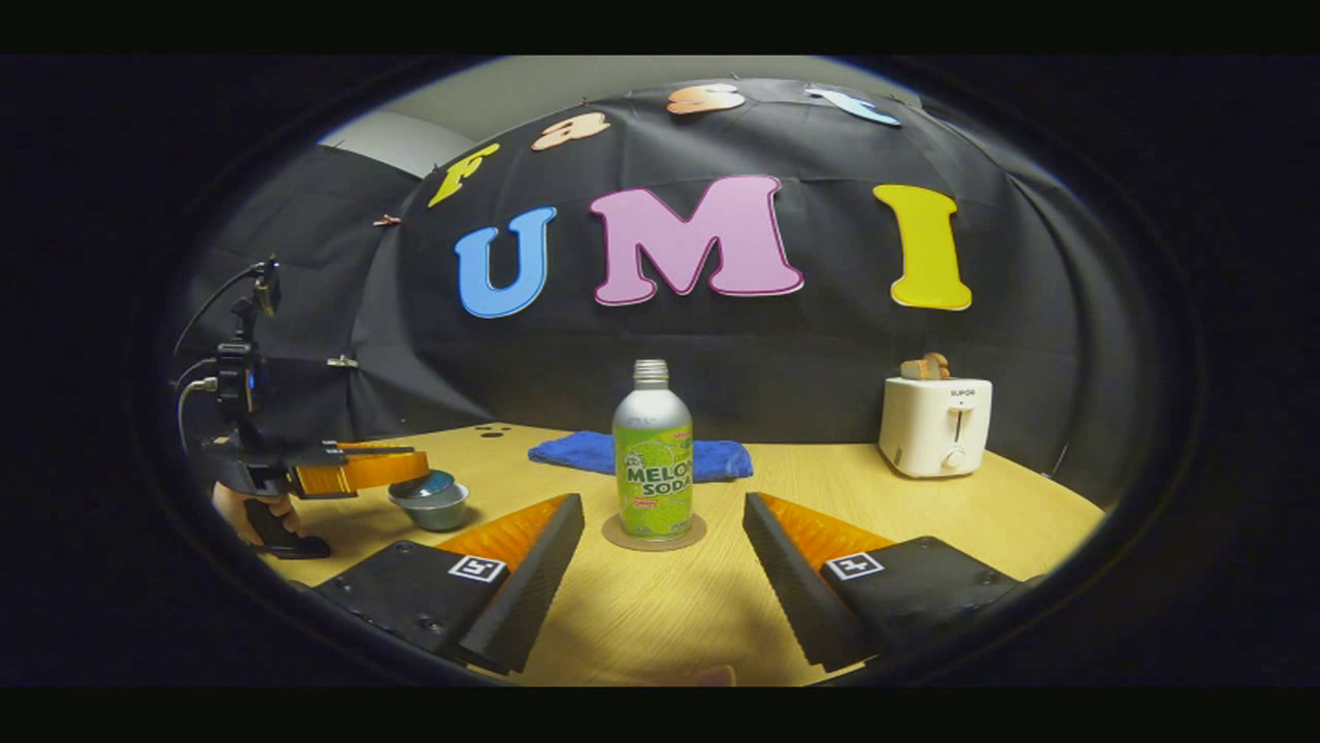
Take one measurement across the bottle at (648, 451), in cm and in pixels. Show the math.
True span: about 6.7 cm
Opposite edges: (614, 453), (693, 449)
Apparent span = sqrt((693 - 614)^2 + (453 - 449)^2) = 79 px
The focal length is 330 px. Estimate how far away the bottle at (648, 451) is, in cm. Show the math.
Depth = focal length * true span / apparent span = 330 * 6.7 / 79 = 28.0 cm
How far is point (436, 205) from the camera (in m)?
0.685
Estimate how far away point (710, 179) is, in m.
0.515
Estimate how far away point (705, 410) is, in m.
0.609
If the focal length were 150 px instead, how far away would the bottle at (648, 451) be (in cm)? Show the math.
Depth = focal length * true span / apparent span = 150 * 6.7 / 79 = 12.7 cm
